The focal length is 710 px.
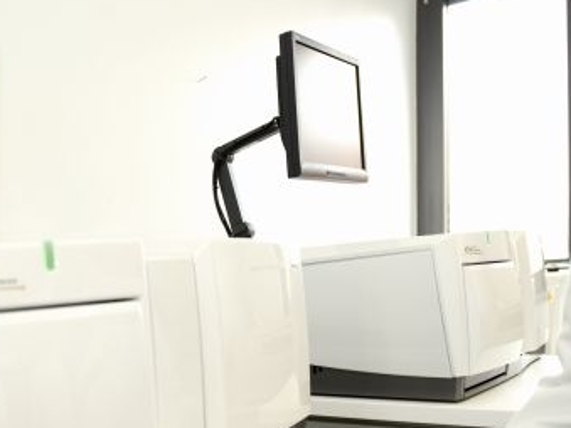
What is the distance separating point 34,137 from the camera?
1.34 m

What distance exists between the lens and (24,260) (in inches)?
23.4

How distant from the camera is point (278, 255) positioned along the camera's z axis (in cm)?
101

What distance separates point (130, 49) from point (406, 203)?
1.64 meters

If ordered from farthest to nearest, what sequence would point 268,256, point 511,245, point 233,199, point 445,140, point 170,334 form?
point 445,140
point 511,245
point 233,199
point 268,256
point 170,334

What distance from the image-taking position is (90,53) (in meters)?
1.48

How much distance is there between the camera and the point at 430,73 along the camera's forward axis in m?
3.08

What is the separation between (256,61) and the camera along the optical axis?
2026mm

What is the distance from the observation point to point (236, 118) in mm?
1928

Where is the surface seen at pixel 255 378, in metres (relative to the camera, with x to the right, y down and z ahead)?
(-0.04, 0.21, 0.91)

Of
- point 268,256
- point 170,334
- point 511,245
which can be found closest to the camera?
point 170,334

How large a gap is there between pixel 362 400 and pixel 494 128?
1.93 metres

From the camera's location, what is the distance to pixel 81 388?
630mm

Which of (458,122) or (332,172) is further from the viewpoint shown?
(458,122)

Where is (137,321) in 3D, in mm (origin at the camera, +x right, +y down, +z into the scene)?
(-149, 107, 692)

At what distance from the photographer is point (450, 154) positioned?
3099 millimetres

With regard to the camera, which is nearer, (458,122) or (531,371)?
(531,371)

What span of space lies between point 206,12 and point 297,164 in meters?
0.77

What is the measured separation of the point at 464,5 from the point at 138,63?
6.45 feet

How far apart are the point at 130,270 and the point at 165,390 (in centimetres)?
16

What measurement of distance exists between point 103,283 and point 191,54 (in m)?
1.21

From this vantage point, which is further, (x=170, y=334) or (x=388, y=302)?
(x=388, y=302)

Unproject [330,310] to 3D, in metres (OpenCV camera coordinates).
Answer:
(0.09, 0.20, 1.48)
